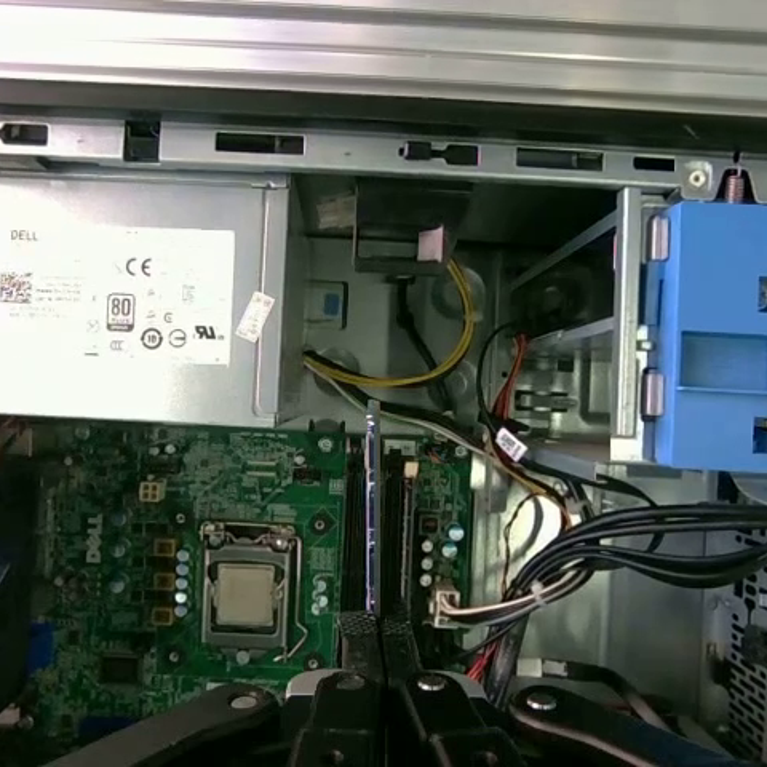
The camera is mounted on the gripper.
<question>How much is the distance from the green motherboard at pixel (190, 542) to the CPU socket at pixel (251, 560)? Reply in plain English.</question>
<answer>distance from the green motherboard at pixel (190, 542) to the CPU socket at pixel (251, 560) is roughly 3.4 cm</answer>
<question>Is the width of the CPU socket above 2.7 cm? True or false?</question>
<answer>true</answer>
